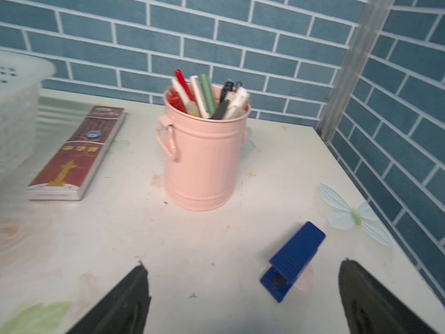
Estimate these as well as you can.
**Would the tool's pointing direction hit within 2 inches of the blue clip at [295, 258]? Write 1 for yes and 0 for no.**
0

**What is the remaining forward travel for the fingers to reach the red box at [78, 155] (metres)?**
0.178 metres.

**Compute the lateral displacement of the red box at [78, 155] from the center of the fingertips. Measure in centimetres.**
Roughly 20.7 centimetres to the left.

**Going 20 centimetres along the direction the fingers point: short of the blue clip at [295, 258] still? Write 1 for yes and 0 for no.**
0

